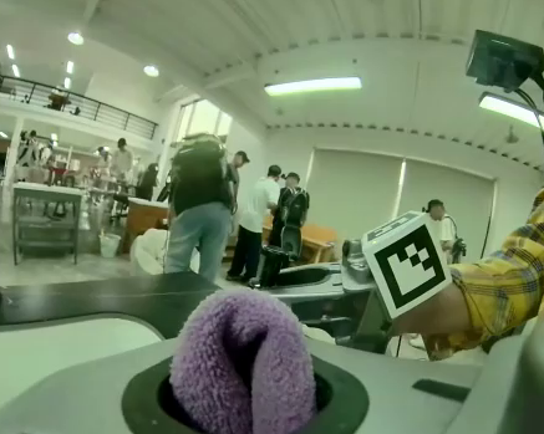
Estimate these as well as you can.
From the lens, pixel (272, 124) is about 4.21 m away.
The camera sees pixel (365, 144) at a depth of 3.48 m.
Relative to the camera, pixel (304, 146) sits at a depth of 4.01 m.
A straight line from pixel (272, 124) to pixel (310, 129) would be 0.89 m long.
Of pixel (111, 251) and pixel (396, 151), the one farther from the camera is pixel (396, 151).
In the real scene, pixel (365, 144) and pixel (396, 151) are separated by 0.58 m, point to point.
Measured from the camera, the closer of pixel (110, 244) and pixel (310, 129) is pixel (110, 244).
